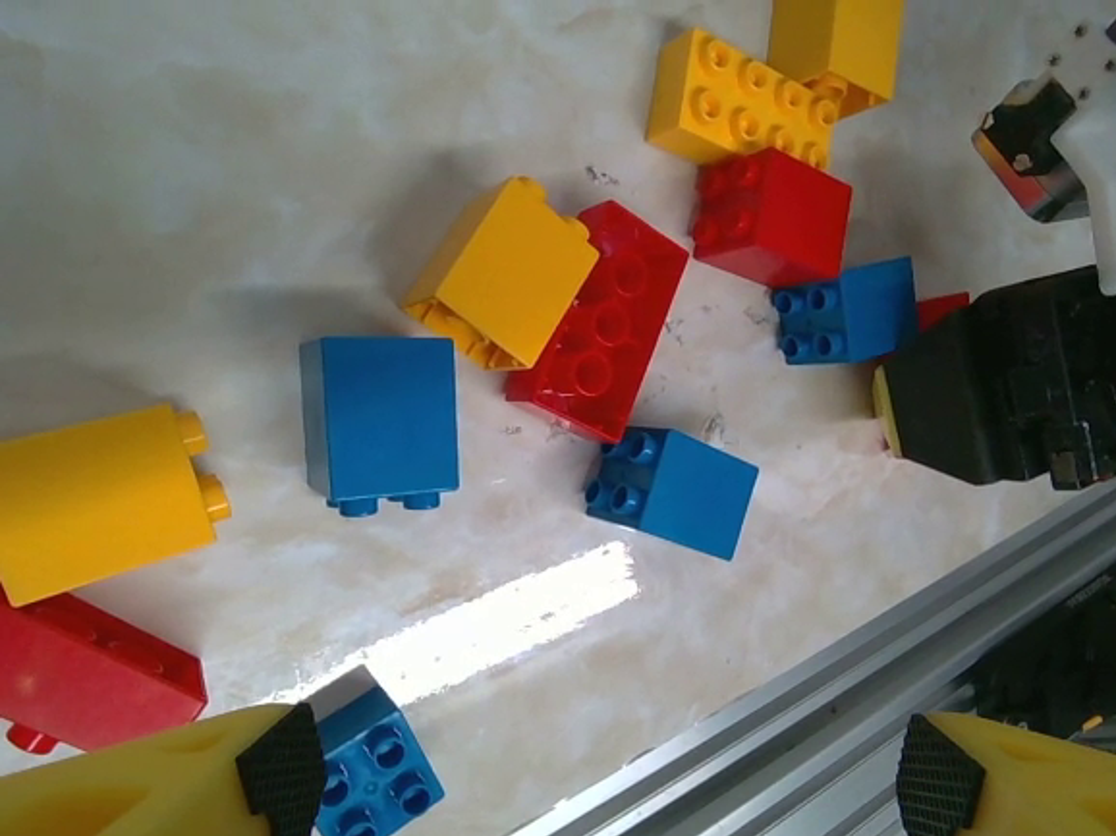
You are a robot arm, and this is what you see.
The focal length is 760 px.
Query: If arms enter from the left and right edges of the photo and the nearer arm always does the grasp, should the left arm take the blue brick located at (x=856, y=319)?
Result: no
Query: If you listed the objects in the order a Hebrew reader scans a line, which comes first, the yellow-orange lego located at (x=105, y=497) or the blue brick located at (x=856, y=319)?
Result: the blue brick
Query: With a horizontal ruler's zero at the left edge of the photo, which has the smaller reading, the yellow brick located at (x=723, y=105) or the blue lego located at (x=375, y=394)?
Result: the blue lego
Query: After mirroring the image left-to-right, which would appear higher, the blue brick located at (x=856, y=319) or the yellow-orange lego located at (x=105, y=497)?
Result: the blue brick
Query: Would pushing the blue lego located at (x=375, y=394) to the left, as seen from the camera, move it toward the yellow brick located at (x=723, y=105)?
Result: no
